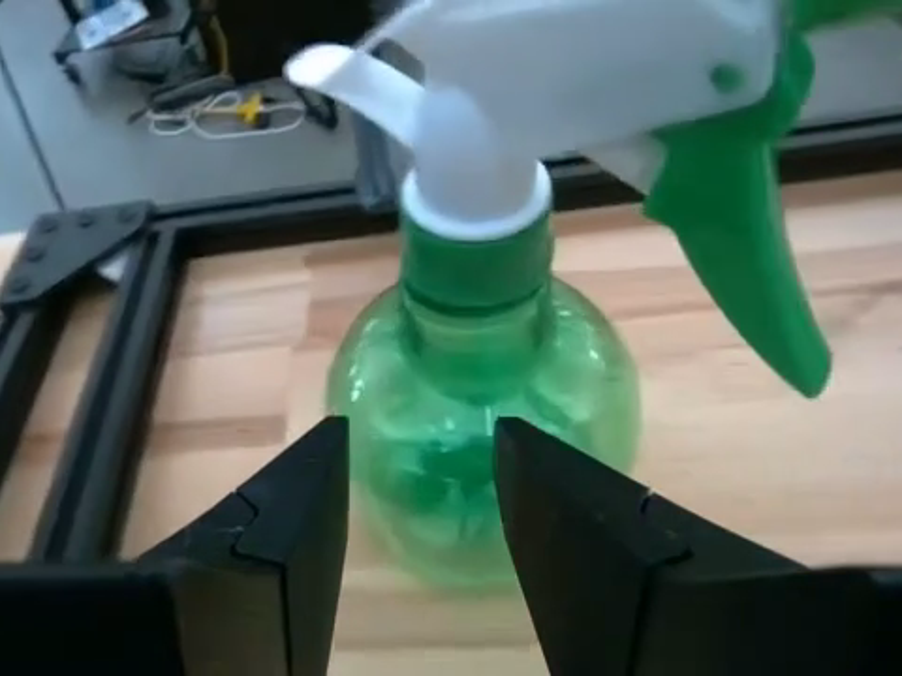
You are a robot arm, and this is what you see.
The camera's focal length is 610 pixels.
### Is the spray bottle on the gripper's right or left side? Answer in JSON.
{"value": "right"}

